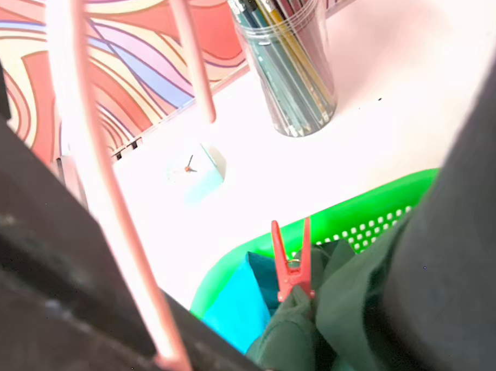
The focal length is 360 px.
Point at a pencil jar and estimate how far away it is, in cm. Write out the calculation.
Position in the image: (283, 38)
Edges: (238, 33), (322, 20)
Size in pixels = √((322 - 238)² + (33 - 20)²) = 85 px
Physical size ≈ 8.1 cm
Distance from the camera = focal length × physical size / size in pixels = 360 × 8.1 / 85 = 34.3 cm
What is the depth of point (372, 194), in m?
0.29
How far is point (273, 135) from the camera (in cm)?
46.3
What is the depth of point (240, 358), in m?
0.07
